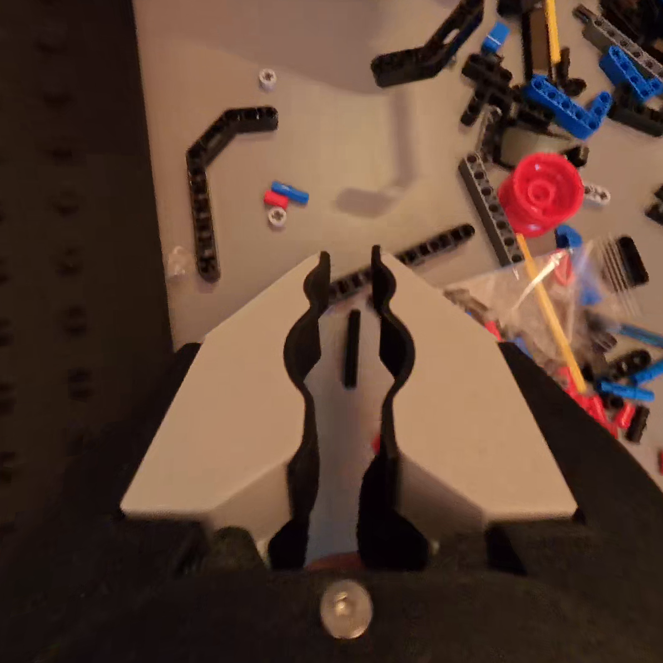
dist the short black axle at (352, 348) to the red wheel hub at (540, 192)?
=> 107 millimeters
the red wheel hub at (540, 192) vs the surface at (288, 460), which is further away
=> the red wheel hub at (540, 192)
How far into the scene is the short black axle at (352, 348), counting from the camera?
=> 179 millimeters
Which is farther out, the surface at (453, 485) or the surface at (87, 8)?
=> the surface at (87, 8)
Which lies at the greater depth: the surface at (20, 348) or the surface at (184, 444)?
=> the surface at (20, 348)
